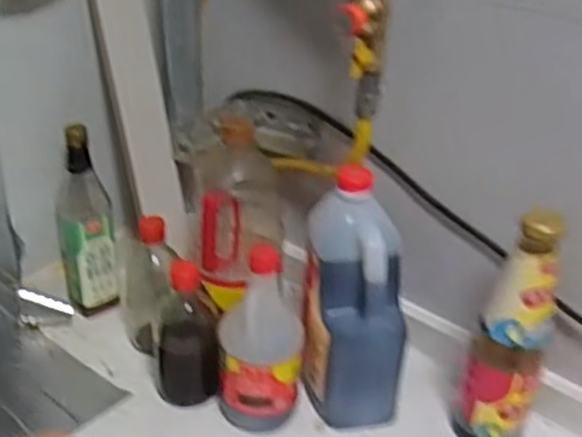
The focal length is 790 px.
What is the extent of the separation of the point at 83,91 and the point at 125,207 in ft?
0.545

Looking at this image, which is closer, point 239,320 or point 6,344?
point 239,320

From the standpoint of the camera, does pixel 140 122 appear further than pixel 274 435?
Yes

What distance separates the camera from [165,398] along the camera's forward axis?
924 mm

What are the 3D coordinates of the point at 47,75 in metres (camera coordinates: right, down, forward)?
(-0.300, -0.178, 0.951)

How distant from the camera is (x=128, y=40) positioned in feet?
3.142

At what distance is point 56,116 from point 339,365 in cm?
46.9

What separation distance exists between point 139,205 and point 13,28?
10.48 inches

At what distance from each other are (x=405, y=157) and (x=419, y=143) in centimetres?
2.4

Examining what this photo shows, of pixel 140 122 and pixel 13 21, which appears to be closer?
pixel 13 21

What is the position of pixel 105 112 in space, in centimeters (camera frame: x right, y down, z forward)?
(-24.6, -14.1, 103.2)

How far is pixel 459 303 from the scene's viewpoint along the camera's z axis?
100.3 centimetres

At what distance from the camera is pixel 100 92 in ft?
3.343

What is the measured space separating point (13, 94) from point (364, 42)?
41.9cm

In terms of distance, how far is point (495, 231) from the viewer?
2.977 feet

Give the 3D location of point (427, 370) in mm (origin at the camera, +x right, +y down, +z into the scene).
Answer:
(160, 183, 982)

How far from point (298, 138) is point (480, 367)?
14.29 inches

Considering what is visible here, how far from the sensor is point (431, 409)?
3.064 ft

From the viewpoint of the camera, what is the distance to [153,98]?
39.05 inches

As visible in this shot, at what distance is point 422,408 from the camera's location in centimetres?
93.2

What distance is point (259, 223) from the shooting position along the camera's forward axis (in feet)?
3.160
